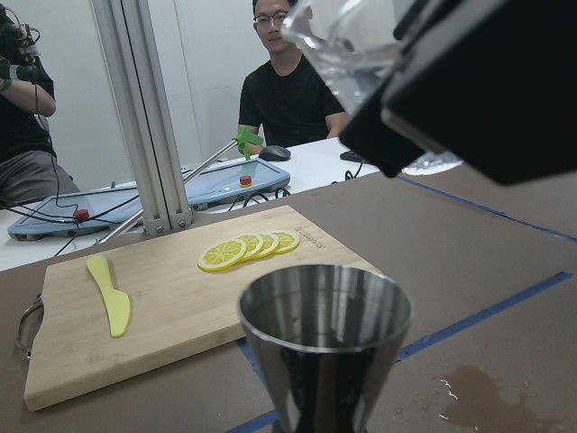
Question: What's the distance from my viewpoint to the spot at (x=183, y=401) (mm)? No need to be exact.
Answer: 320 mm

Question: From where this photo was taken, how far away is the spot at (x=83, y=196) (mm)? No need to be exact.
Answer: 1064 mm

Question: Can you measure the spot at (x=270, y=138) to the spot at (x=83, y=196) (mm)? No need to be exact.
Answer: 1012 mm

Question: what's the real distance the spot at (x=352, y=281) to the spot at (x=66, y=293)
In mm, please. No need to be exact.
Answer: 409 mm

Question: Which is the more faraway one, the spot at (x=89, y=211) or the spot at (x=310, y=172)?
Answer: the spot at (x=310, y=172)

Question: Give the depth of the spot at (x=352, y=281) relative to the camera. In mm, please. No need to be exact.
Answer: 139 mm

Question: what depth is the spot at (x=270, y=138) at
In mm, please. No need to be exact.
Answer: 1921 mm

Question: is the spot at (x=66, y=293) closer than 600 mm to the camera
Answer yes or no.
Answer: yes

